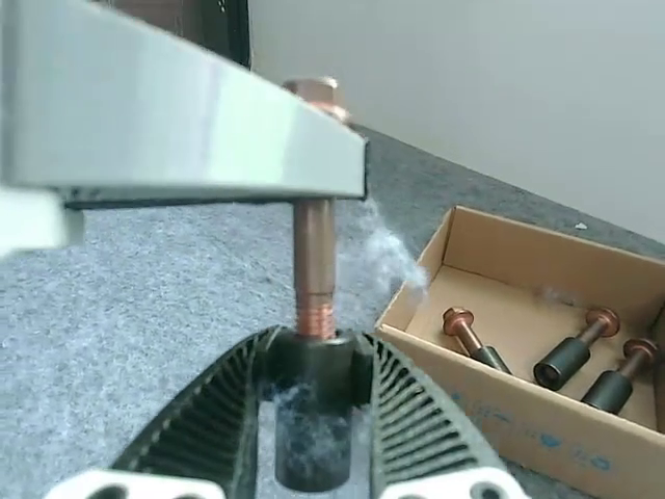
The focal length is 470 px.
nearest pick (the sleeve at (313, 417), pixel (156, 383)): sleeve at (313, 417)
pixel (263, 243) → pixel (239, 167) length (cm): 31.4
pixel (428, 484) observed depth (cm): 7.3
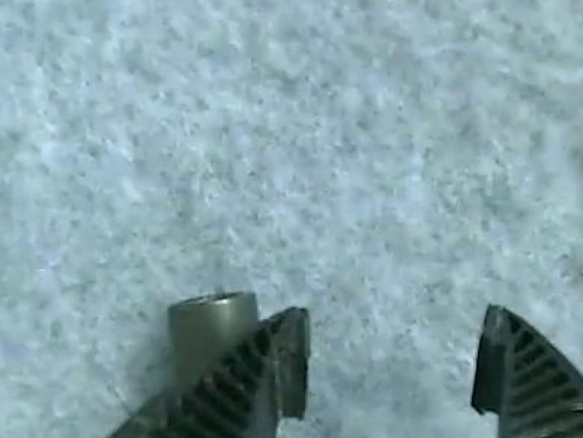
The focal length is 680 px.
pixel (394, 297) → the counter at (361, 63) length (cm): 5.1
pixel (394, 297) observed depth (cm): 14.3
